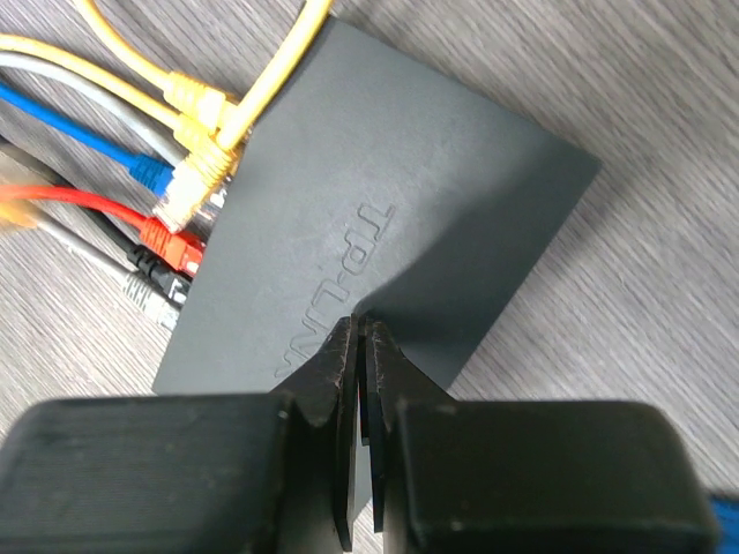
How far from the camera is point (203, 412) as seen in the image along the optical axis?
0.110 feet

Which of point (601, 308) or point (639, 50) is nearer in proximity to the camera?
point (639, 50)

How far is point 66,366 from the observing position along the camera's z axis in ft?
0.764

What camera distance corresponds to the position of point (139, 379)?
221 millimetres

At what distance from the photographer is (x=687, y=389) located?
15.3cm

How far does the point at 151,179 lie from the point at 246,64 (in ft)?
0.191

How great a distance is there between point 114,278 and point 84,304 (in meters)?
0.035

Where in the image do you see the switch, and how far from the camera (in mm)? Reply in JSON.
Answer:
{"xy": [381, 219], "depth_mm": 141}

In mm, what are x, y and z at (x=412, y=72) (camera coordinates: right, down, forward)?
(12, -58, 129)

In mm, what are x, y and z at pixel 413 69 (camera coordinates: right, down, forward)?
(12, -59, 128)

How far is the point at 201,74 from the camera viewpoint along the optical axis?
0.174 meters

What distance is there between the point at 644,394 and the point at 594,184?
0.249 ft

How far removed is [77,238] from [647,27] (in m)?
0.229

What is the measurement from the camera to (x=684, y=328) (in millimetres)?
148

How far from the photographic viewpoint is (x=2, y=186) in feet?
0.595

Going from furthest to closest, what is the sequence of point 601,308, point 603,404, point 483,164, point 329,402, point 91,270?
point 91,270
point 601,308
point 483,164
point 329,402
point 603,404

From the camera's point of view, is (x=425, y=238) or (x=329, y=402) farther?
(x=425, y=238)

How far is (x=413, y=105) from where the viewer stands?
131 mm
